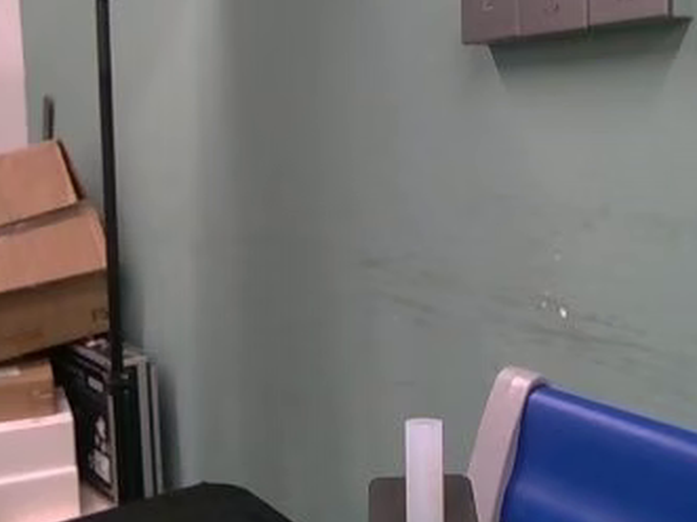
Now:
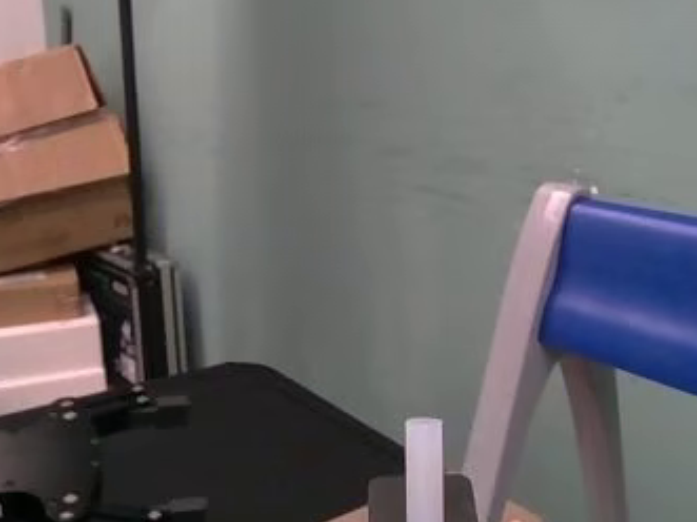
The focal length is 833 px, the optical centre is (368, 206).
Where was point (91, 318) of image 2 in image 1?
[65, 415]
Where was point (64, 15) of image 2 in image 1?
[46, 105]
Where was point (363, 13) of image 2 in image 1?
[339, 128]
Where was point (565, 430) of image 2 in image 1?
out of view
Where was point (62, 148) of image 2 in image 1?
[40, 243]
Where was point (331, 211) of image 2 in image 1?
[307, 317]
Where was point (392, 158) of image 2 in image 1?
[367, 270]
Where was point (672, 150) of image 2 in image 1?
[637, 280]
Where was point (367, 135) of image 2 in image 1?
[343, 246]
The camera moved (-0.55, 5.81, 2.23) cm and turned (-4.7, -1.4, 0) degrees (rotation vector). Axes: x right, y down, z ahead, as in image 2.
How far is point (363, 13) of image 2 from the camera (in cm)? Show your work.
Match in image 1: (339, 128)
Lens distortion: small
Without the rotation = (339, 128) rotated by (4.7, 1.4, 0) degrees = (359, 58)
Disparity in y = 58 - 13 = 45 px
Pixels from centre = 58 - 206 = -148 px
Depth = (focal length · move down - pixels from centre · move ahead) / disparity = (833 · 5.81 - (-148) · 2.23) / 45 = (4839.73 - (-330.04)) / 45 = 5169.77 / 45 = 114.9 cm
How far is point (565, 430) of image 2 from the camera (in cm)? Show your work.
Match in image 1: out of view, so can't triangulate
Depth ≈ 92.5 cm
